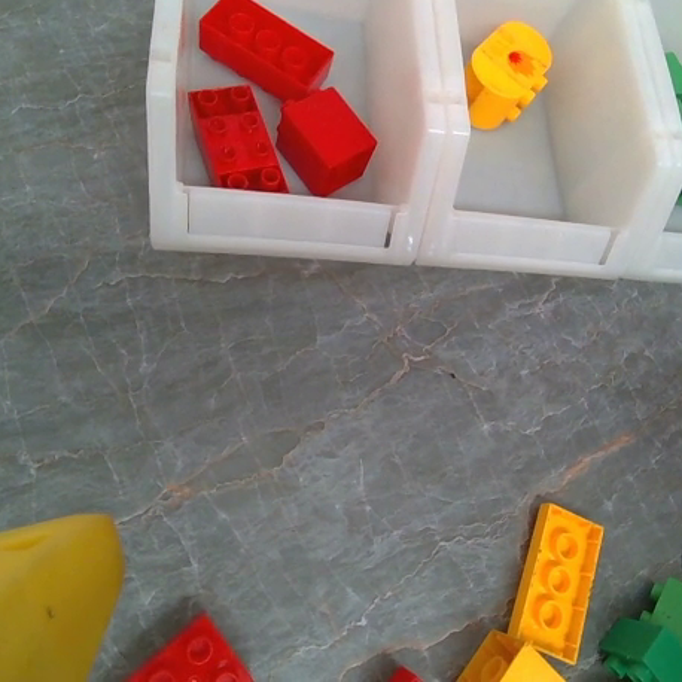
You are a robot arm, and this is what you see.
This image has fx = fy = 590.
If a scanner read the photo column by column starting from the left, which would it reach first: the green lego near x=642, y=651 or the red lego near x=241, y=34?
The red lego.
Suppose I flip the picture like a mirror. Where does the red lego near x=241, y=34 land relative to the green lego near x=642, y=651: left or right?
Right.
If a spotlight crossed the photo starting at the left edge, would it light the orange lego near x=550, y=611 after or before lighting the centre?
After.
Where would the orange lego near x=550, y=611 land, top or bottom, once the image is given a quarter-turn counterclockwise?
Top.
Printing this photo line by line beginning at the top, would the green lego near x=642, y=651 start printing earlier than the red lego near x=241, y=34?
No.
